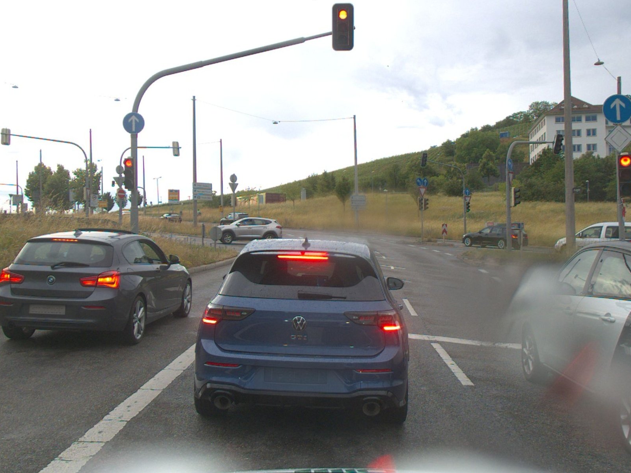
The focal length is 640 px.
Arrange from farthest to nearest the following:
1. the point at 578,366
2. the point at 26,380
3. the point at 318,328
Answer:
the point at 26,380
the point at 578,366
the point at 318,328

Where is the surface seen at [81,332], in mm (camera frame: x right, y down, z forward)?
(-2938, 1153, 7979)

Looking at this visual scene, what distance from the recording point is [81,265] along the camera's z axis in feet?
26.2

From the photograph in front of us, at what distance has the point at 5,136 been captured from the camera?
131ft

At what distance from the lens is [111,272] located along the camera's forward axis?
7.98 metres

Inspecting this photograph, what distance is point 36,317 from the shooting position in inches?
304

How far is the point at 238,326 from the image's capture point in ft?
15.6

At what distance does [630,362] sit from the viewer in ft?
15.5

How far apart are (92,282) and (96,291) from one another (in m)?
0.14

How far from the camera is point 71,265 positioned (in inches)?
309

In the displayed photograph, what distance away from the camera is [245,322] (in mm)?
4715

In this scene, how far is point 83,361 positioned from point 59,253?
2.39 metres

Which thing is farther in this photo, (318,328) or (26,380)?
(26,380)

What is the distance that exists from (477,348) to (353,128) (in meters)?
60.4

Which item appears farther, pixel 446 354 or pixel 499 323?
pixel 499 323

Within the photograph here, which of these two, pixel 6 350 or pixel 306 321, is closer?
pixel 306 321

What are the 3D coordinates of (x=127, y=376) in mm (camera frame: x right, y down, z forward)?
(-1959, 1387, 6621)

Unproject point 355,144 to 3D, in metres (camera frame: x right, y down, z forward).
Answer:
(4.29, -9.35, 68.04)

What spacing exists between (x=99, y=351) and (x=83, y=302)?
2.02 ft

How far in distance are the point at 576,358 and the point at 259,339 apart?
9.85 ft

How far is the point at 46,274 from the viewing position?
780cm

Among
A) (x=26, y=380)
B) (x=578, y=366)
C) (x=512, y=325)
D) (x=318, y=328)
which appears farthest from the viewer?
(x=512, y=325)

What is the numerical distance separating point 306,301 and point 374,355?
0.62 metres
